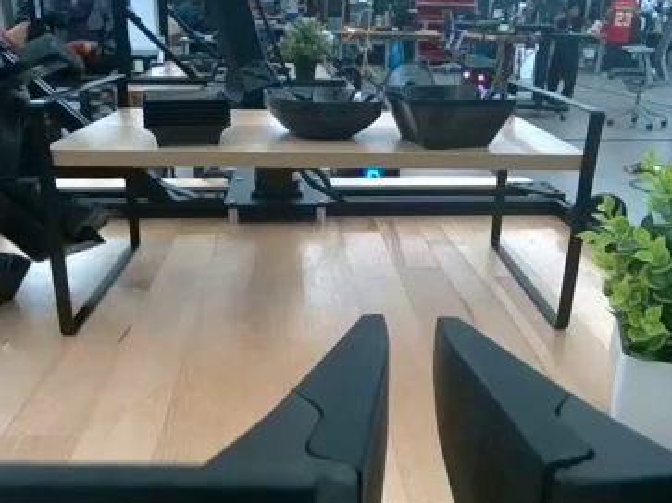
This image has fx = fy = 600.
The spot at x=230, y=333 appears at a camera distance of 48.5 centimetres.
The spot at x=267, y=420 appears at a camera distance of 6.8 centimetres.
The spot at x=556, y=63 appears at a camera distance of 343.7 centimetres.
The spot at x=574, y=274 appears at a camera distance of 48.4 centimetres.
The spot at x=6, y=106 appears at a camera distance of 51.7 centimetres.
